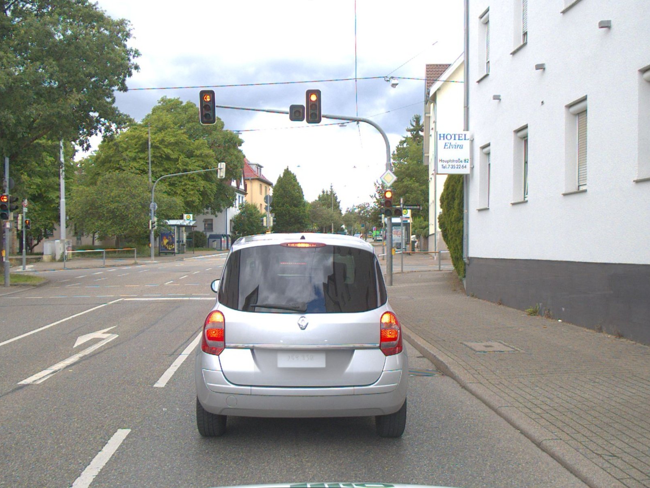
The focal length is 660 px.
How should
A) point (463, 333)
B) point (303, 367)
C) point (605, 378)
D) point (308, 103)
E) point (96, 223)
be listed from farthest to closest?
point (96, 223)
point (308, 103)
point (463, 333)
point (605, 378)
point (303, 367)

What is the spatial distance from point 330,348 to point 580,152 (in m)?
8.08

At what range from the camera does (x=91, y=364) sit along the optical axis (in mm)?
7935

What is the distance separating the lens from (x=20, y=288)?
869 inches

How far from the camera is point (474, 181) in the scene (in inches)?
643

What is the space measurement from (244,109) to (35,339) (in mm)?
12652

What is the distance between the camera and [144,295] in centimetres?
1849

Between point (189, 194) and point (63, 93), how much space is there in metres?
37.3

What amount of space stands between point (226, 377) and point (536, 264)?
9103 mm

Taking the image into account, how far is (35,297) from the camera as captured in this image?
18.8 m

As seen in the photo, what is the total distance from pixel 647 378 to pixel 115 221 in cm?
4601

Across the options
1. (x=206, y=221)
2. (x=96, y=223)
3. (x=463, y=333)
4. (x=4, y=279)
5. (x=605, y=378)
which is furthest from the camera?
(x=206, y=221)

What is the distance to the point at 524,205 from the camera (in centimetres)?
1307

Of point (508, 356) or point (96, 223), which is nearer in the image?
point (508, 356)

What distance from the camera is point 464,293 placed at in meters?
17.1

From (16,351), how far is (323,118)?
13.9 meters

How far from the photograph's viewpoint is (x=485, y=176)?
51.9ft

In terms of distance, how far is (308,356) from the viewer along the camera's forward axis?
4731 mm

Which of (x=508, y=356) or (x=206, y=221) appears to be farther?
(x=206, y=221)

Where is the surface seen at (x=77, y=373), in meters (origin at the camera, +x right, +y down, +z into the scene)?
(-2.88, 1.43, 7.57)

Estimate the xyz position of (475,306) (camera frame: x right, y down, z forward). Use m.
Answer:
(3.19, 1.25, 13.96)

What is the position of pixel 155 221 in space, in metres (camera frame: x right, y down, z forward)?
(-12.01, -1.48, 46.13)

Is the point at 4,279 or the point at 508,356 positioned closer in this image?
the point at 508,356
